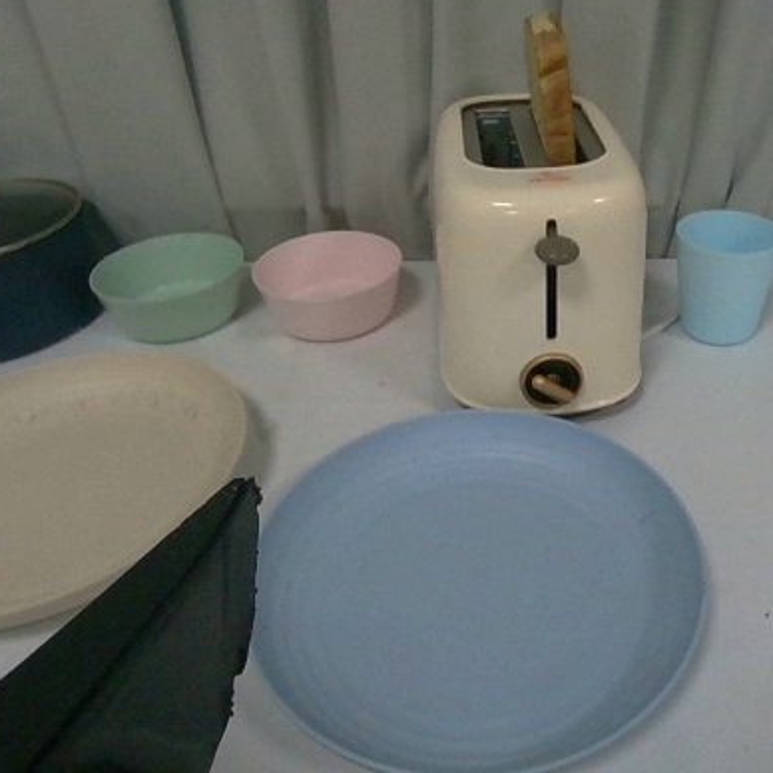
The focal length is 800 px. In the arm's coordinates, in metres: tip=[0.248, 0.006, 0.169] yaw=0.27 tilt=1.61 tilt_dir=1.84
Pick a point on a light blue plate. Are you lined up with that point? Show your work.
Light blue plate: pixel (477, 582)
Spot straight below the gripper: below the image
Error right in the image ≈ -0.023 m
Error up in the image ≈ 0.215 m
Image right, in the arm's axes = (cos(yaw), sin(yaw)) = (cos(0.27), sin(0.27)) = (0.964, 0.267)
Image up, in the arm's axes = (-sin(yaw), cos(yaw)) = (-0.267, 0.964)
Move = error right × image right + error up × image up = -0.023 × (0.964, 0.267) + 0.215 × (-0.267, 0.964) = (-0.080, 0.201) m
New position = tip + move = (0.248, 0.006) + (-0.080, 0.201) = (0.168, 0.207) m
Length of the move = √((-0.080)² + 0.201²) = 0.216 m
Lined up (within 0.02 m)? 0.216 ≥ 0.02, so no
